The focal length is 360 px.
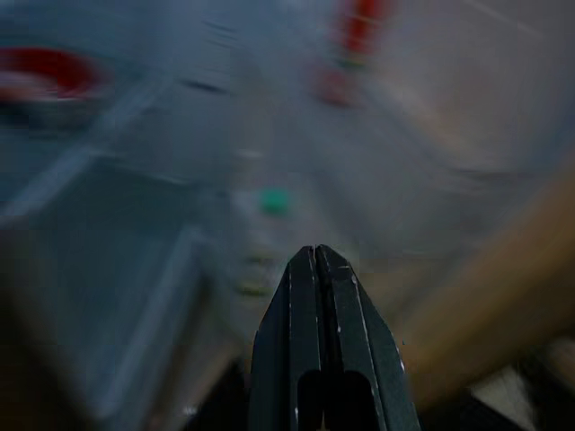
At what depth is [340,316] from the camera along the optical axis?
0.07 m

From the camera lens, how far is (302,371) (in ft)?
0.21

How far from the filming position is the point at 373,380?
0.06 m

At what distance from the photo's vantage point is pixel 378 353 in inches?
2.74

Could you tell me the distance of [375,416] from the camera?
6.2cm
